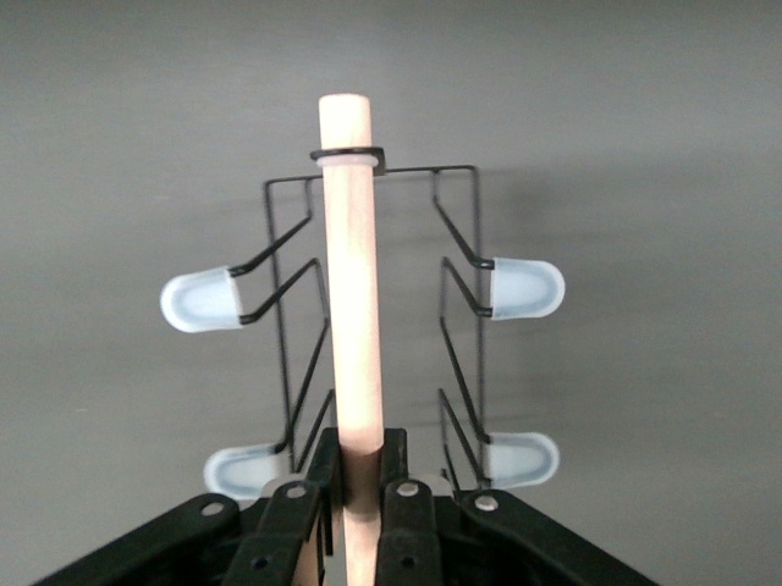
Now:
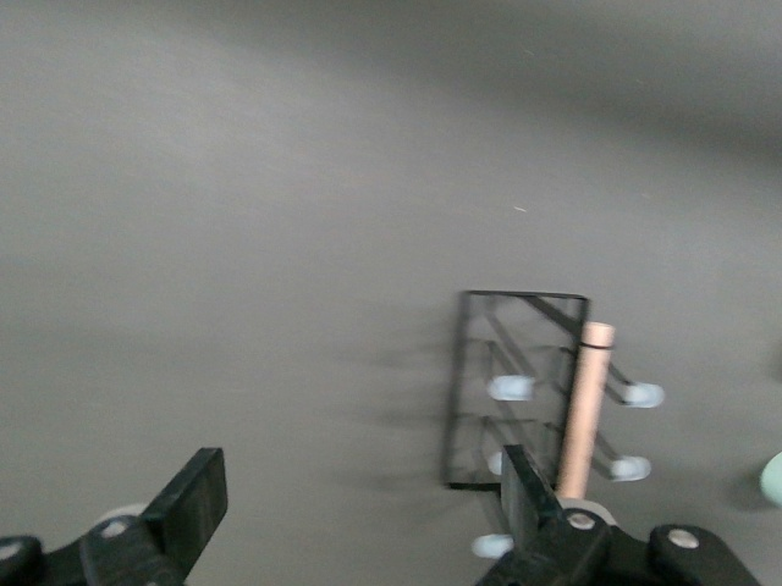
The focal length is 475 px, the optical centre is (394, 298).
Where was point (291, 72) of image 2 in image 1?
[557, 42]
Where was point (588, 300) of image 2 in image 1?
out of view
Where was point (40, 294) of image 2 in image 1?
[326, 372]
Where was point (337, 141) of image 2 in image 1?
[626, 110]
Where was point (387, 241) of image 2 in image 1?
[701, 211]
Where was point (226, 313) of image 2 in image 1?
[524, 340]
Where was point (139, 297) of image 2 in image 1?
[427, 348]
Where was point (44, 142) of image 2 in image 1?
[292, 216]
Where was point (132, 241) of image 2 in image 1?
[408, 293]
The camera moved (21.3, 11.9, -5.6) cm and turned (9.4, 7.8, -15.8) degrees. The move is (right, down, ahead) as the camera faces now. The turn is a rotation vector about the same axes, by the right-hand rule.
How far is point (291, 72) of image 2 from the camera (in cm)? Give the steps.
In image 1: (557, 42)
Lens distortion: small
With the camera's turn undone = (557, 42) rotated by (-9.4, -7.8, 15.8) degrees = (527, 182)
Parallax in x = 527 - 291 = 236 px
Pixels from centre = 527 - 394 = 133 px
Depth = (focal length × move right - pixels from centre × move ahead) / parallax = (475 × 21.3 - 133 × (-5.6)) / 236 = (10117.5 - (-744.8)) / 236 = 10862.3 / 236 = 46.0 cm
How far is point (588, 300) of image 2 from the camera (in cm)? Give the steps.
In image 1: out of view, so can't triangulate
Estimated depth ≈ 50.5 cm
